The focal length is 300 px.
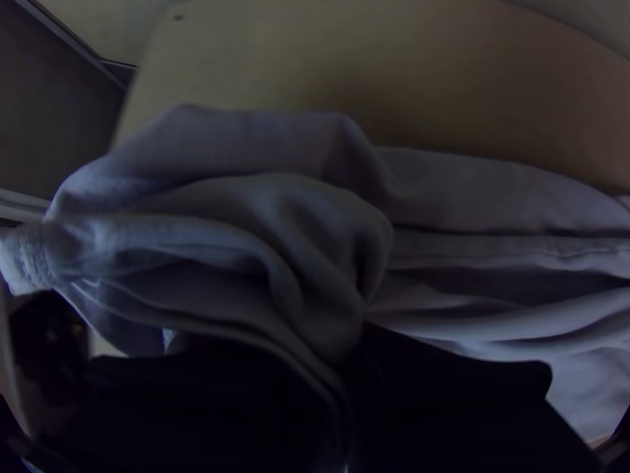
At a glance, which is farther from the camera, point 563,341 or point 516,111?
point 516,111

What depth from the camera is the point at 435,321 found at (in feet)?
0.424

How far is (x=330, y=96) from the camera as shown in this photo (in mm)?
175

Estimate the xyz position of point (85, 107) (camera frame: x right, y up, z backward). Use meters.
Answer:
(-0.329, 0.186, -0.310)

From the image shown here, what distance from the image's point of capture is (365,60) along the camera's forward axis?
0.175 metres

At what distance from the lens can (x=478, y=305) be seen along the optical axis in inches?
5.17

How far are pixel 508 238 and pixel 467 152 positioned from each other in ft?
0.198

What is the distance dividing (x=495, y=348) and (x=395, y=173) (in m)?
0.105

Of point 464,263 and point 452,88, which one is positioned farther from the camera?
point 452,88

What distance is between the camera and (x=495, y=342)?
0.131 m

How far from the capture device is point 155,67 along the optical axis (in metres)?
0.201

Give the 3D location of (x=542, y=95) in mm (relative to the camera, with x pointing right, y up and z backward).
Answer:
(167, 105, -157)

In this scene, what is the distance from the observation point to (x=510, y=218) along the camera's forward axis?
12.8 centimetres

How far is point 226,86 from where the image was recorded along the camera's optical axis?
18.6cm

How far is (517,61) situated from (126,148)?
25.2 centimetres

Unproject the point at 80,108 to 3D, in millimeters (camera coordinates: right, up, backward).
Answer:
(-334, 184, -305)

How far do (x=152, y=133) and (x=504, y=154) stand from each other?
0.187 m

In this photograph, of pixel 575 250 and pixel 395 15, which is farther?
pixel 395 15

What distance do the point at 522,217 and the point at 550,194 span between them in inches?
0.92

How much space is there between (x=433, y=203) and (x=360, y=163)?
0.127ft

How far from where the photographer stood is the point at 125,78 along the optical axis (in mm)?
336
